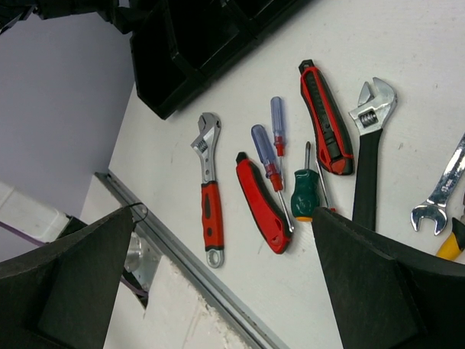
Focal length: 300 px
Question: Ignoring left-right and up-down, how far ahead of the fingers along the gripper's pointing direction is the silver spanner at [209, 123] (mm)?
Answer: 308 mm forward.

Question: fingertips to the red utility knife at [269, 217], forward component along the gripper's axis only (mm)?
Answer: Close to 127 mm.

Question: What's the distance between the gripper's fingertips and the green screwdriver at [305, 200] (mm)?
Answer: approx 216 mm

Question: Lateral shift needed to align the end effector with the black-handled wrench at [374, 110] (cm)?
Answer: 16.4 cm right, roughly.

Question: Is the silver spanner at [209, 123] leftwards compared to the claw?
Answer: yes

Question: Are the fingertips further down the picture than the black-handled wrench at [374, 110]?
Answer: Yes.

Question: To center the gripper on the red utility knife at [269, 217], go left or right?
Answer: The red utility knife at [269, 217]? right.

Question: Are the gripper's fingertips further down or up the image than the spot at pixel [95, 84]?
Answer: In the image, the gripper's fingertips appear further down.

